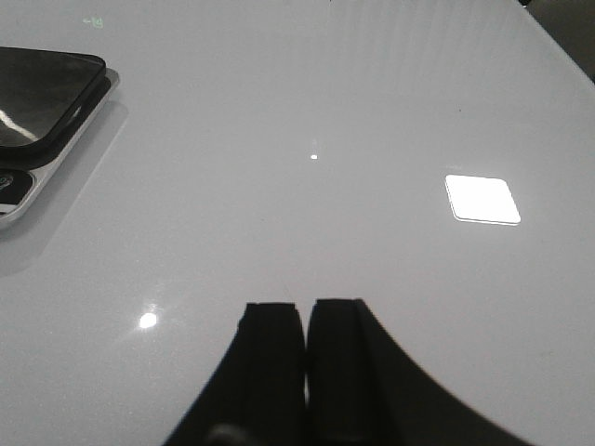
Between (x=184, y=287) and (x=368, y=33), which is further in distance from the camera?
(x=368, y=33)

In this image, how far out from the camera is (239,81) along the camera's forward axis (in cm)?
46.7

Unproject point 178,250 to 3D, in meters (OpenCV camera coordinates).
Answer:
(-0.074, 0.024, 0.293)

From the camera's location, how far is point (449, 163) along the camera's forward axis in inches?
15.06

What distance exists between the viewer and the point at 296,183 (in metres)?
0.351

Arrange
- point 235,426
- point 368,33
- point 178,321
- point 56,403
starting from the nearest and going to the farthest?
point 235,426 < point 56,403 < point 178,321 < point 368,33

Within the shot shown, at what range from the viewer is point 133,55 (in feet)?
1.620

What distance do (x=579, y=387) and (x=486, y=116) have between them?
27.7 centimetres

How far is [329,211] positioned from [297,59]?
25.0cm

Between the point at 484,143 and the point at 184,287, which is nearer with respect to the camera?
the point at 184,287

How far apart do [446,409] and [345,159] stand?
31.6 centimetres

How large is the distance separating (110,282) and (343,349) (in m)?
0.213

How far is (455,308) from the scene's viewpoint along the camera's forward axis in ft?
0.891

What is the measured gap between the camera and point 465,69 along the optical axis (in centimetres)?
51.9

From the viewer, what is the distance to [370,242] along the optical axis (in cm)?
30.7

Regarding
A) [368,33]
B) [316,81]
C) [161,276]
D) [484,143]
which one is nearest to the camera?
[161,276]

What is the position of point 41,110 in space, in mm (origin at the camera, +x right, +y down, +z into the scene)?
(-183, -74, 334)

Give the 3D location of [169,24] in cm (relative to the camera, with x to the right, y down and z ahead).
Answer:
(-15.2, -22.9, 56.3)

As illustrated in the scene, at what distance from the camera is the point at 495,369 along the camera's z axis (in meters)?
0.244

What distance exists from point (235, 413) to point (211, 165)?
11.84 inches

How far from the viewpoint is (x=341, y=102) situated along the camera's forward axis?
448mm

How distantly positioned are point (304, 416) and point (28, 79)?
0.383 metres

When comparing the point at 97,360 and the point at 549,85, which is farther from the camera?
the point at 549,85
